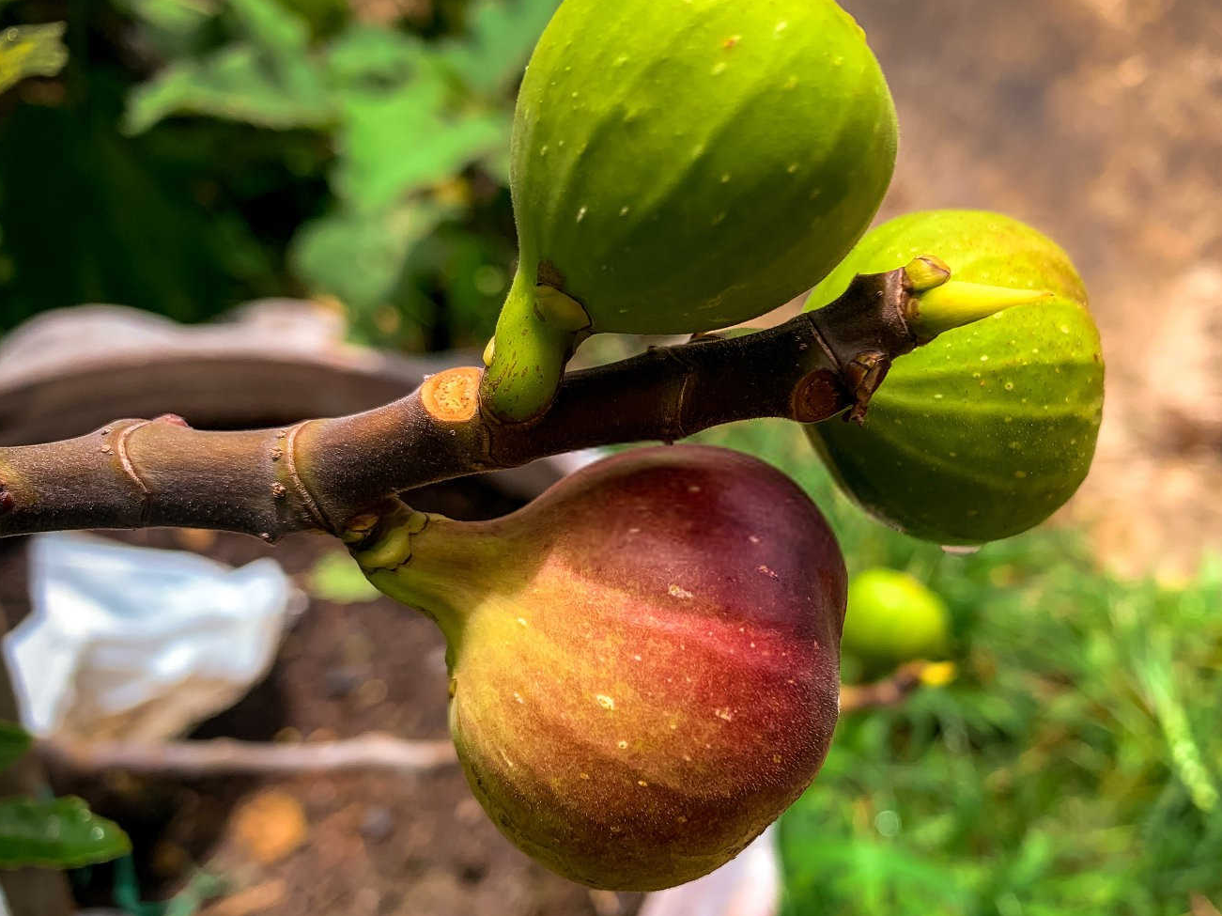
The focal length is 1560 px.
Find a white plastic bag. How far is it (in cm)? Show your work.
Pixel: (140, 638)
Edge pixels: (7, 656), (287, 613)
Apparent size = √((287 − 7)² + (656 − 613)²) = 283 px
Actual size ≈ 12.3 cm
Depth = focal length × actual size / apparent size = 1560 × 12.3 / 283 = 67.8 cm
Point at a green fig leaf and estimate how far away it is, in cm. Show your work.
Pixel: (227, 95)
Edge pixels: (132, 92), (330, 100)
Apparent size = √((330 − 132)² + (100 − 92)²) = 198 px
Actual size ≈ 10.6 cm
Depth = focal length × actual size / apparent size = 1560 × 10.6 / 198 = 83.5 cm
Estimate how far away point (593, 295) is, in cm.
33.7
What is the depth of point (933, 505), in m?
0.376
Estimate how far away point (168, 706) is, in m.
0.685
